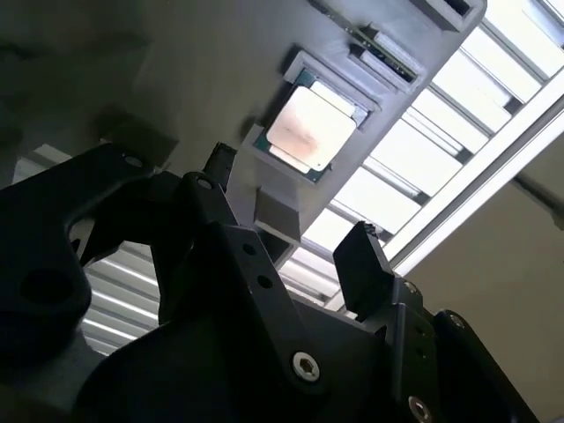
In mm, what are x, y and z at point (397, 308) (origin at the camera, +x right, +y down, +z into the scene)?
(33, 28, 100)

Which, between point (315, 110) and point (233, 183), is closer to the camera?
point (315, 110)

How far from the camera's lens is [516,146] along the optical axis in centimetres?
23.1

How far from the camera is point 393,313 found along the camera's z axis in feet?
0.326

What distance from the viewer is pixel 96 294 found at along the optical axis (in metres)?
0.297

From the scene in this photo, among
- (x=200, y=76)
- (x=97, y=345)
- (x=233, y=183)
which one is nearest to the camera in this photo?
(x=200, y=76)

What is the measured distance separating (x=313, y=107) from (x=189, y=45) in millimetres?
76

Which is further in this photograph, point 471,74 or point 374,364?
point 471,74

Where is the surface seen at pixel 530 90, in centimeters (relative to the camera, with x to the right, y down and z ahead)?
(15.3, -7.4, 21.2)

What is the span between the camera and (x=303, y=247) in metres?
0.273

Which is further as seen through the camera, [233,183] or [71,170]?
[233,183]

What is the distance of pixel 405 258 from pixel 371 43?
172 millimetres

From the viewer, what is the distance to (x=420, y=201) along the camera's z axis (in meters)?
0.254

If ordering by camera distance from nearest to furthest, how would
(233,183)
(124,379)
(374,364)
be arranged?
(124,379), (374,364), (233,183)

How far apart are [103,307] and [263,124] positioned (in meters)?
0.220

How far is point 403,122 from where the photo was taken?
0.222m

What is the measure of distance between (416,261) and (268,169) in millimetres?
144

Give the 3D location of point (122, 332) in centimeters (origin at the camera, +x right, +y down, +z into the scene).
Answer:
(-14.9, 11.4, 32.3)

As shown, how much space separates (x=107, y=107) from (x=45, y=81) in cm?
3.3

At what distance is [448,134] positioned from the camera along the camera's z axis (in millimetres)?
226

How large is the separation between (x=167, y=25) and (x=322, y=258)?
19.2 cm

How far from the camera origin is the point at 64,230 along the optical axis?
0.068 metres

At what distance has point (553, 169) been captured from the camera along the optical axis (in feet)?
1.506
